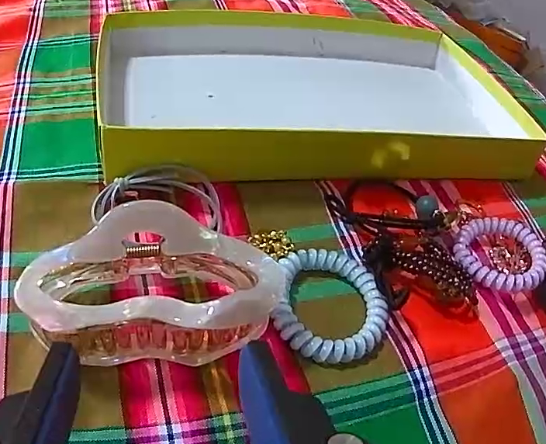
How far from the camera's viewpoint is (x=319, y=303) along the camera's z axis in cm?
19.8

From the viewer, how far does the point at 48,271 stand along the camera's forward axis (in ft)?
0.48

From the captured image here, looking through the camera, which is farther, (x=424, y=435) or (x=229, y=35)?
(x=229, y=35)

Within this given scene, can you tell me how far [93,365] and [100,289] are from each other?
3.5 cm

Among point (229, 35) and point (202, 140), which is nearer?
point (202, 140)

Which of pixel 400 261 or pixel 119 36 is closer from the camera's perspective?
pixel 400 261

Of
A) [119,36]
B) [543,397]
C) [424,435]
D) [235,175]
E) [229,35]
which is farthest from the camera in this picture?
[229,35]

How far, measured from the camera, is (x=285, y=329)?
18.0 cm

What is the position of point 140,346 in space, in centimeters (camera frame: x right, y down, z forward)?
(-4.3, 4.2, 15.1)

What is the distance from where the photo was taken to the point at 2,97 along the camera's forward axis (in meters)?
0.26

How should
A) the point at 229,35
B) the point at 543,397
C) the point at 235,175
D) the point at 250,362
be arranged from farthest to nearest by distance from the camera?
the point at 229,35 → the point at 235,175 → the point at 543,397 → the point at 250,362

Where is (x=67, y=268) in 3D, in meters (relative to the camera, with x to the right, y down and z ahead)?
(-0.070, 0.016, 0.152)

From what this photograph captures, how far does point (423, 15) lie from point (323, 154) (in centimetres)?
35.9

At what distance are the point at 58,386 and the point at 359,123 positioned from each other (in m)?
0.25

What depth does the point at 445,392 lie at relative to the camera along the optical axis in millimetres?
176

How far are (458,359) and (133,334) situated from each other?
0.13 meters

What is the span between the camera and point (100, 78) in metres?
0.23

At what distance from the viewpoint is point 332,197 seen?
242 millimetres

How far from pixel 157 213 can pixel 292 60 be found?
8.72 inches

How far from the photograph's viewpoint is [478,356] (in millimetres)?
191

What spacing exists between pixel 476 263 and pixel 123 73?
9.52 inches

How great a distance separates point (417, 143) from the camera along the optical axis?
0.25 m

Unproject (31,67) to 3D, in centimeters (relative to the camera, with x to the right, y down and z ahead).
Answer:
(-16.4, -11.1, 28.9)
